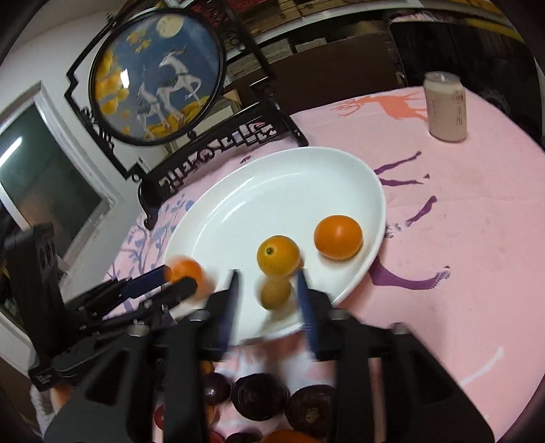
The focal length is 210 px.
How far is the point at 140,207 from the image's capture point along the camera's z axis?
1206 mm

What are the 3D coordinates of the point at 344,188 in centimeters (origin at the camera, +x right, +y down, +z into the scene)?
(8.1, -3.6, 21.4)

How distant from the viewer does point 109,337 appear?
86 mm

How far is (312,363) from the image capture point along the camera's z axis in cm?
12.6

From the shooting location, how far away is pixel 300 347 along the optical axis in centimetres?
13.9

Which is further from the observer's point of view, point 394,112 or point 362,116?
point 362,116

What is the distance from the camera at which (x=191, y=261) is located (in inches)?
7.73

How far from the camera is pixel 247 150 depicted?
0.439 m

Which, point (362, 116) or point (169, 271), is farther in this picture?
point (362, 116)

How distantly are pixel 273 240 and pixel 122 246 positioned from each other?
18.21 inches

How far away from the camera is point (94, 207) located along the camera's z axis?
3.302ft

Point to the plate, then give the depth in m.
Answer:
[306,170], 0.264 m

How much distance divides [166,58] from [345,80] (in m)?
0.833

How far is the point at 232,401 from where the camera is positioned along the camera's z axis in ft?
0.359

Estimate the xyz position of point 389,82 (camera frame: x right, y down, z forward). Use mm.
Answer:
(558, -654, 696)

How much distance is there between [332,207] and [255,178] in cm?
13.5

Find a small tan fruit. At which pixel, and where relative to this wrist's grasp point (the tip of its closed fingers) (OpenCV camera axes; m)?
(276, 292), offset (0.003, 0.013, 0.012)

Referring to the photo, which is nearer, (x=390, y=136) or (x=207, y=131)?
(x=390, y=136)

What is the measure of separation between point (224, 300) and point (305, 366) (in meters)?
0.089
